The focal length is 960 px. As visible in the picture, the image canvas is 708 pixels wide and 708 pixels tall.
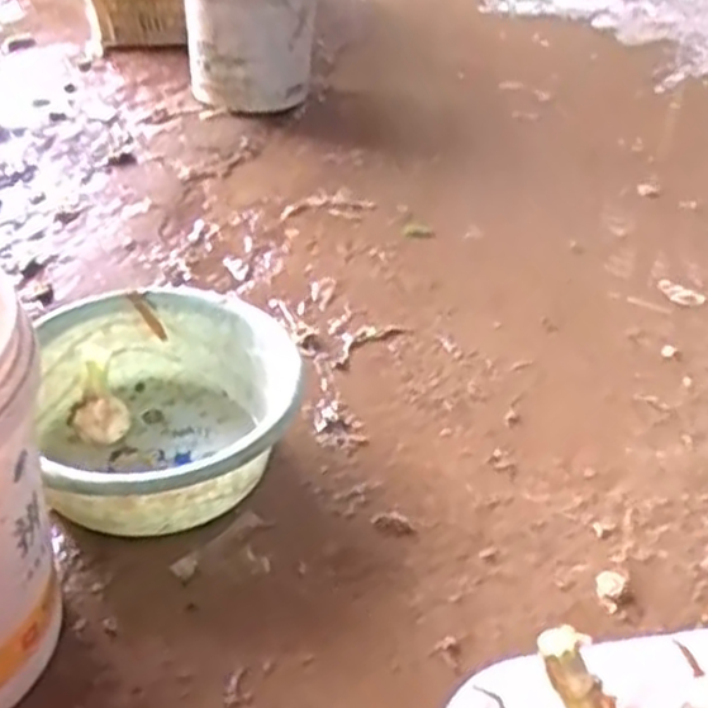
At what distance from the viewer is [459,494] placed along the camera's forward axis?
3.542 feet

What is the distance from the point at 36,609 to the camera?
0.821 meters

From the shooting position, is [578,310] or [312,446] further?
[578,310]

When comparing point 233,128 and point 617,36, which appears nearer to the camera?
point 233,128

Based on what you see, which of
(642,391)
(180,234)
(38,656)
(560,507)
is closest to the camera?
(38,656)

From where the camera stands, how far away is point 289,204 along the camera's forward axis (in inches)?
63.05

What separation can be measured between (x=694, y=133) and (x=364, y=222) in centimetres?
72.9

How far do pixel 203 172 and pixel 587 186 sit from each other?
0.667 m

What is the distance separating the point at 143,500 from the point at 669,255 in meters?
0.918

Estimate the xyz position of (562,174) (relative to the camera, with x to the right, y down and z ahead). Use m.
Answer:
(0.367, -0.316, 1.701)

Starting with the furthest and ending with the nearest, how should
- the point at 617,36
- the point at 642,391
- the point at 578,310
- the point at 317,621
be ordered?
1. the point at 617,36
2. the point at 578,310
3. the point at 642,391
4. the point at 317,621

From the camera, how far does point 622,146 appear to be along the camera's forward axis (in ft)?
5.862

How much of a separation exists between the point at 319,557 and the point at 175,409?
0.957ft

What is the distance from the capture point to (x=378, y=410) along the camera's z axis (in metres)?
1.181

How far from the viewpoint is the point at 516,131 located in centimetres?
185.9

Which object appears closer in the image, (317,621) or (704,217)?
(317,621)

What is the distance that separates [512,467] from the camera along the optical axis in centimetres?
113.3

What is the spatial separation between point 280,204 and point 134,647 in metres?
0.884

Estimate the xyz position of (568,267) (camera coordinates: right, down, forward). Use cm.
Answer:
(32.1, -12.9, 145.0)

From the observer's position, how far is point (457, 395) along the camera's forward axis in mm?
1236

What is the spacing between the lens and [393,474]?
110.1cm

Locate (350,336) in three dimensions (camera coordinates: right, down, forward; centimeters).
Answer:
(-0.5, -2.5, 133.2)

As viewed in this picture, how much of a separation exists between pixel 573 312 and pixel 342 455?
17.69 inches
